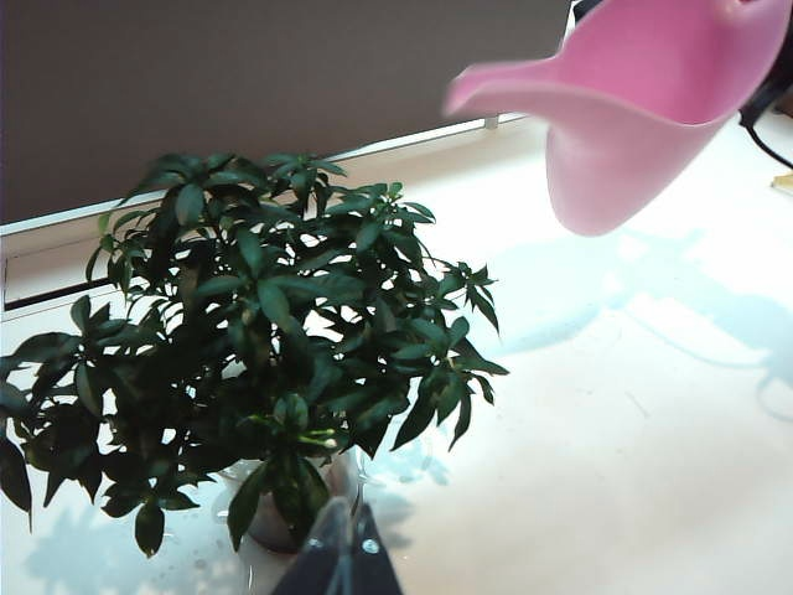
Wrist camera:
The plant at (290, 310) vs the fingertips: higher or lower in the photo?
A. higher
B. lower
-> A.
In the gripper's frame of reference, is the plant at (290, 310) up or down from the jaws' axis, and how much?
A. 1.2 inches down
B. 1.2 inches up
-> A.
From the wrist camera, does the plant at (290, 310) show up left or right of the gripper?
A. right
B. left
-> B.
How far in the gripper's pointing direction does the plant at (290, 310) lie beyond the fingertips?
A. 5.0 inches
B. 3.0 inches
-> A.
